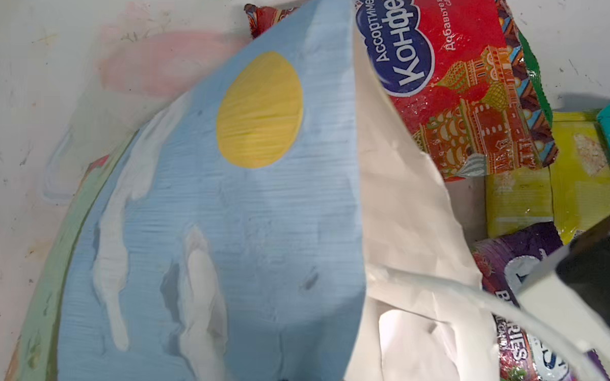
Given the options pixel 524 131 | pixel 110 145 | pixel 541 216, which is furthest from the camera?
pixel 110 145

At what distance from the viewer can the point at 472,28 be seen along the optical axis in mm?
285

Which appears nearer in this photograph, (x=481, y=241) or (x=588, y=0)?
(x=481, y=241)

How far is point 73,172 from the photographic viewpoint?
347mm

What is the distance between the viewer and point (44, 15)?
0.383m

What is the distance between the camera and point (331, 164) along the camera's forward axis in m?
0.095

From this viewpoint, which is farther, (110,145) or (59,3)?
(59,3)

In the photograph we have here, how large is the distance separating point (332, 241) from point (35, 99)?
0.411 meters

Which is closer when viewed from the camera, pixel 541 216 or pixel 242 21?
pixel 541 216

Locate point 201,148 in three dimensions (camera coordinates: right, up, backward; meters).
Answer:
(-0.036, 0.013, -0.120)

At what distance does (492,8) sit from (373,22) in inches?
4.13

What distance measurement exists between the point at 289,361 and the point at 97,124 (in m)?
0.359

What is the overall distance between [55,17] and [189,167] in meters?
0.392

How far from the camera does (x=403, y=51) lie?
0.941 ft

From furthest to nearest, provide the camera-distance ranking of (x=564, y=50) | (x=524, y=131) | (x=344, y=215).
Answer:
1. (x=564, y=50)
2. (x=524, y=131)
3. (x=344, y=215)

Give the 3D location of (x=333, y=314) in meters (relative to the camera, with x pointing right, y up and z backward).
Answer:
(0.007, -0.028, -0.083)

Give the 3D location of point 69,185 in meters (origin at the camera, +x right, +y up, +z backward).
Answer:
(-0.234, 0.005, -0.344)

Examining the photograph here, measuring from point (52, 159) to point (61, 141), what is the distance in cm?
1.8

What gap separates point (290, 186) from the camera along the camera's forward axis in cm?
9.8

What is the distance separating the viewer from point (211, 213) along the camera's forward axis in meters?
0.110

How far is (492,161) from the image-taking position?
28.1cm

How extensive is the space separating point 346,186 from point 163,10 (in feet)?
1.275

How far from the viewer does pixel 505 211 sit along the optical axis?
0.318 meters
